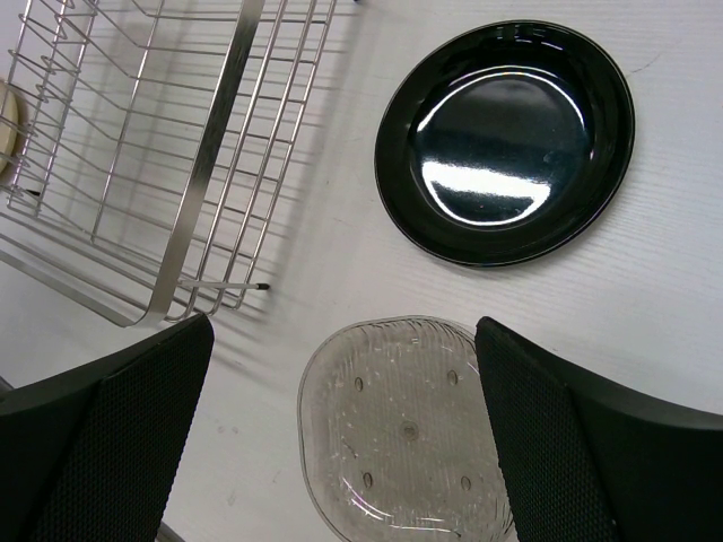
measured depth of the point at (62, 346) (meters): 0.464
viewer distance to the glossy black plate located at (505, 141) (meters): 0.268
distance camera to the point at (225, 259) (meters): 0.369
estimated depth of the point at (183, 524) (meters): 0.366
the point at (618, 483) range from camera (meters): 0.068
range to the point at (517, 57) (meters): 0.264
